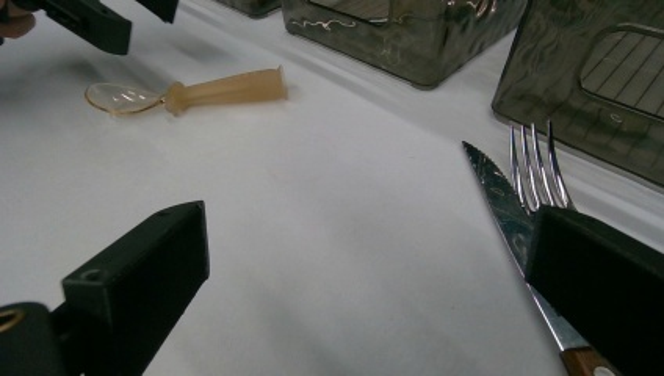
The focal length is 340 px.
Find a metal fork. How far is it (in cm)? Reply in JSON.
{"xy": [541, 188], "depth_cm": 16.1}
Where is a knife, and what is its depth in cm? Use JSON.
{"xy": [516, 223], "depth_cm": 14.8}
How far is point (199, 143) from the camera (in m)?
0.20
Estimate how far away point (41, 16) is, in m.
0.36
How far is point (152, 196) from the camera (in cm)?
17.8
